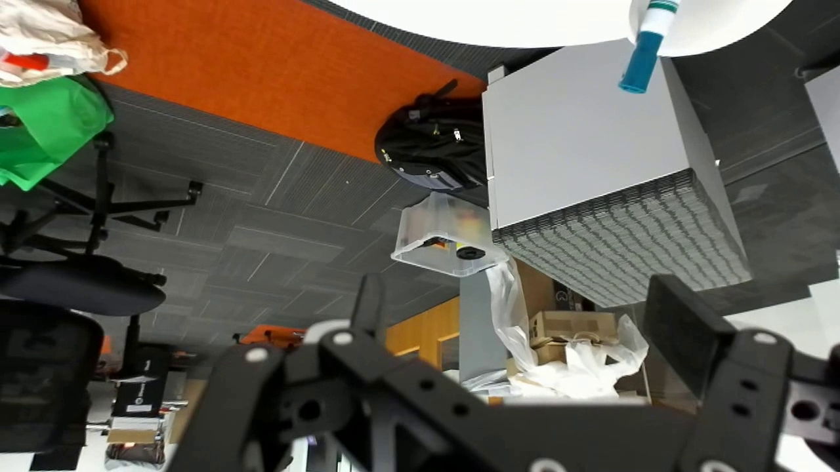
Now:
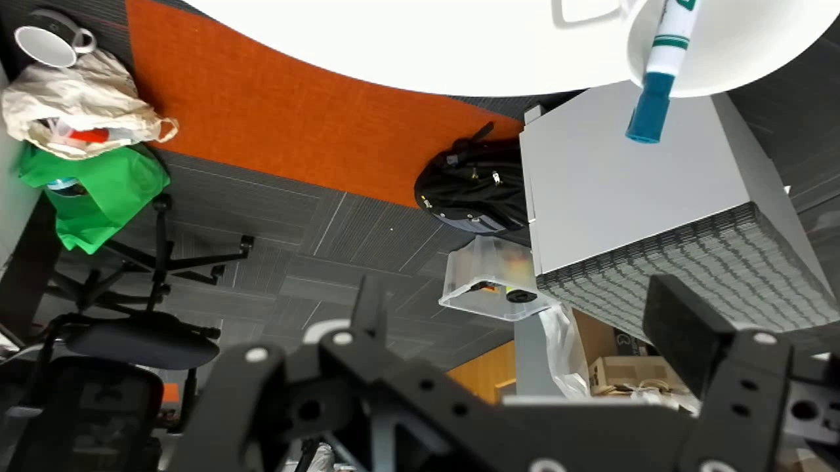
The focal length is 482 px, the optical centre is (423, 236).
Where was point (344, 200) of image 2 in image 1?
[301, 150]
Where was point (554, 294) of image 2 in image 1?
[508, 248]
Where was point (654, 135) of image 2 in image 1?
[643, 85]
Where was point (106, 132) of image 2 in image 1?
[46, 59]
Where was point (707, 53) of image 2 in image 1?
[689, 20]
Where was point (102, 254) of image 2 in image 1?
[34, 193]
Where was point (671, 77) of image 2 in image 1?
[660, 37]
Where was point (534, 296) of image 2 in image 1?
[483, 253]
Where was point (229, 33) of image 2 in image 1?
out of view
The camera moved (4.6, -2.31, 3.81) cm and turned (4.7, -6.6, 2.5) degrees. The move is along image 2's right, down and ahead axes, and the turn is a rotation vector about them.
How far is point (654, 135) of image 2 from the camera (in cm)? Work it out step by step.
In image 1: (643, 85)
Lens distortion: small
Without the rotation = (643, 85) rotated by (-4.7, 6.6, -2.5) degrees = (701, 109)
Disparity in x = 701 − 654 = 47 px
Pixels from centre = 701 − 423 = 278 px
Depth = (focal length × move right − pixels from centre × move ahead) / disparity = (482 × 4.6 − 278 × 3.81) / 47 = (2217.2 − 1059.18) / 47 = 1158.02 / 47 = 24.6 cm
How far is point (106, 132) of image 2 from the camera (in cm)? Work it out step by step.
In image 1: (46, 59)
Lens distortion: small
Without the rotation = (46, 59) rotated by (-4.7, 6.6, -2.5) degrees = (130, 128)
Disparity in x = 130 − 106 = 24 px
Pixels from centre = 130 − 423 = -293 px
Depth = (focal length × move right − pixels from centre × move ahead) / disparity = (482 × 4.6 − (-293) × 3.81) / 24 = (2217.2 − (-1116.33)) / 24 = 3333.53 / 24 = 138.9 cm
